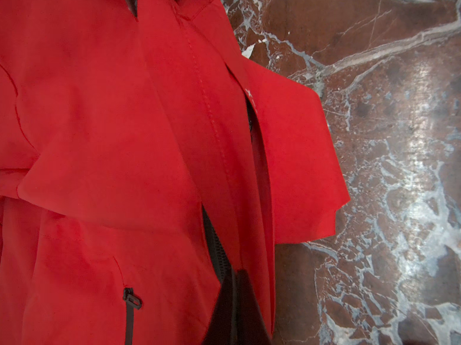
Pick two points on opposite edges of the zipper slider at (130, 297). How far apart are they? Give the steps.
Actual span ≈ 2.4 cm
Edges: (124, 289), (139, 309)
Apparent span = √((139 - 124)² + (309 - 289)²) = 25 px
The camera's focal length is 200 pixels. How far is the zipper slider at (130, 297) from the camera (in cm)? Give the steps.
Distance = focal length × actual span / apparent span = 200 × 2.4 / 25 = 19.2 cm
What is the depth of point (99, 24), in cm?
16.2
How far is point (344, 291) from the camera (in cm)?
14.7
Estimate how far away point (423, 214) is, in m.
0.130
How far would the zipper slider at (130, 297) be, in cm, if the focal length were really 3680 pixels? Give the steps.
Distance = focal length × actual span / apparent span = 3680 × 2.4 / 25 = 353.3 cm
